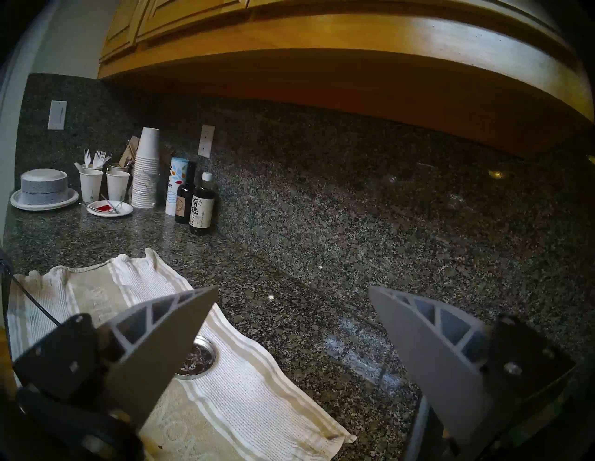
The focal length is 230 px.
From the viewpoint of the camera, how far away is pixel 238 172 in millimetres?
708

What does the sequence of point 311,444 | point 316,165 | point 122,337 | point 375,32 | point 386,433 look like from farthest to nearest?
point 316,165, point 386,433, point 311,444, point 375,32, point 122,337

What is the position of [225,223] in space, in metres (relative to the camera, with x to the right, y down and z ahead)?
(-0.236, -0.018, 0.772)

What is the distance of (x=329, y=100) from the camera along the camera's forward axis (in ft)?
1.508

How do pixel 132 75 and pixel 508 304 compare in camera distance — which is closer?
pixel 508 304

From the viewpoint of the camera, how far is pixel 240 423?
0.254 meters

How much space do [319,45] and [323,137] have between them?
31.0 centimetres

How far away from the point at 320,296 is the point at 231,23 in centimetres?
60.4

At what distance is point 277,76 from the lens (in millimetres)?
395

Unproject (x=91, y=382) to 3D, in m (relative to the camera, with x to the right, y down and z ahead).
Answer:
(-0.051, 0.039, 0.043)

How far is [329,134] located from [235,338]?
48.4 centimetres

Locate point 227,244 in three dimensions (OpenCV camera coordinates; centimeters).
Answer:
(-21.6, 5.4, 73.2)

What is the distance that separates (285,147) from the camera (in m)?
0.606

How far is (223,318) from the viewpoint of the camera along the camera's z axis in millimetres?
420

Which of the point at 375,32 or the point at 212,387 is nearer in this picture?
the point at 375,32

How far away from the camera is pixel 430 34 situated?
17.4 cm

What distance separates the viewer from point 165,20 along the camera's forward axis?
377mm

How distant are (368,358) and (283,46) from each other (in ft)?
1.792

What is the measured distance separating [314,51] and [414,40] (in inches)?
4.60

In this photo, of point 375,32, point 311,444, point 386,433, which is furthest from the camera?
point 386,433

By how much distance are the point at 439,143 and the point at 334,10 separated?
0.319m

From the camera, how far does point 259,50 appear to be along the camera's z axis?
285 millimetres

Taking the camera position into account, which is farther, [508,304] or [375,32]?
[508,304]
